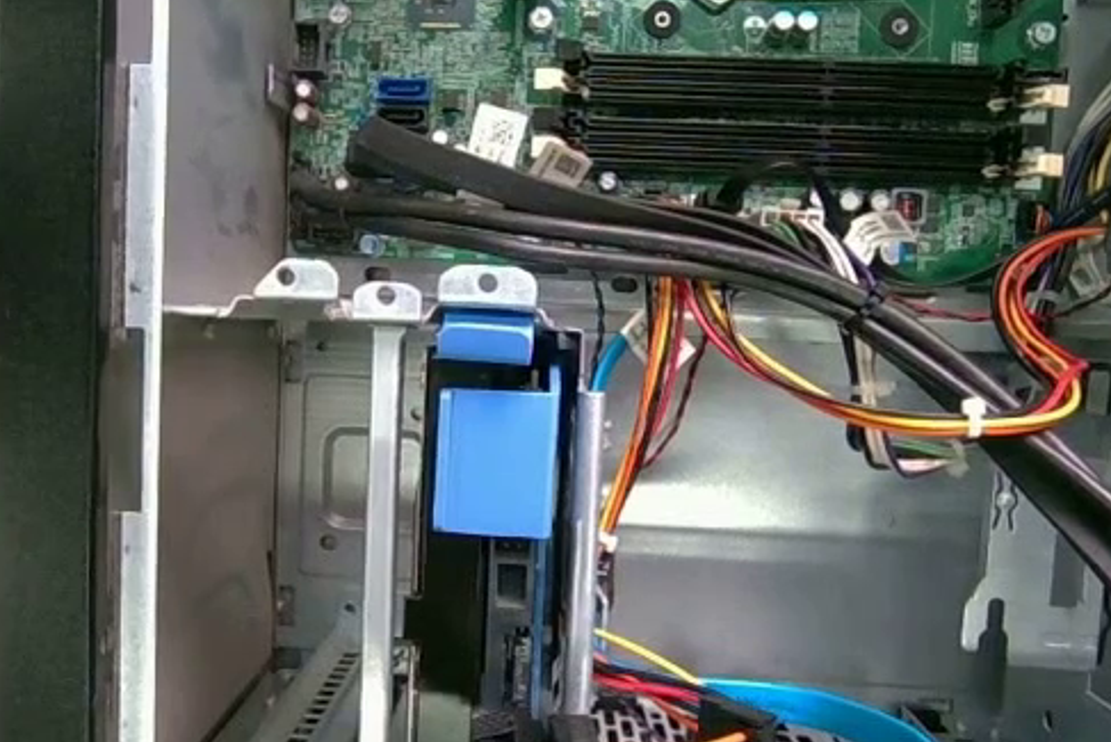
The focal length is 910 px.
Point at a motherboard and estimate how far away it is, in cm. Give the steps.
Position in the image: (628, 14)
Edge pixels: (293, 58), (1059, 58)
Size in pixels = 1059 − 293 = 766 px
True size ≈ 24.6 cm
Depth = focal length × true size / size in pixels = 910 × 24.6 / 766 = 29.2 cm
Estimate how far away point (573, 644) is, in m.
0.17
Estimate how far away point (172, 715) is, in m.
0.21
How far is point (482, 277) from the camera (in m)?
0.16
